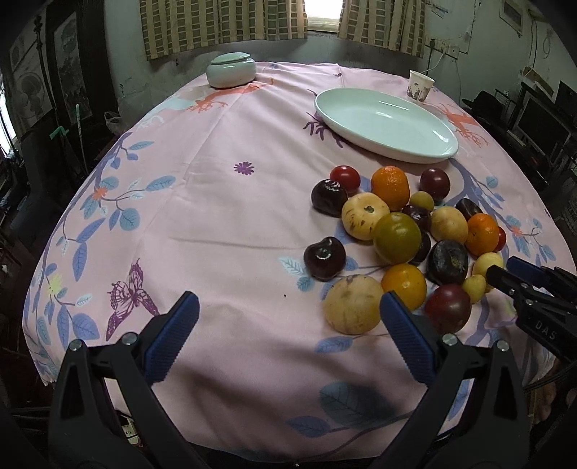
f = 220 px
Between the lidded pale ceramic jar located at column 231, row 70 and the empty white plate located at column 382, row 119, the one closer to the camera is the empty white plate.
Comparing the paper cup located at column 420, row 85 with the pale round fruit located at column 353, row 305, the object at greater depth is the paper cup.
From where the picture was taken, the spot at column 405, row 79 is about 23.1 in away.
